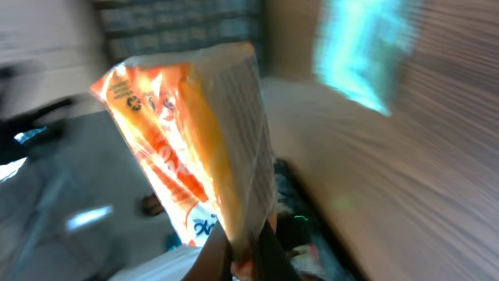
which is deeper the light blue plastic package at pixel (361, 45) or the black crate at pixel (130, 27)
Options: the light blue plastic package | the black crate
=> the black crate
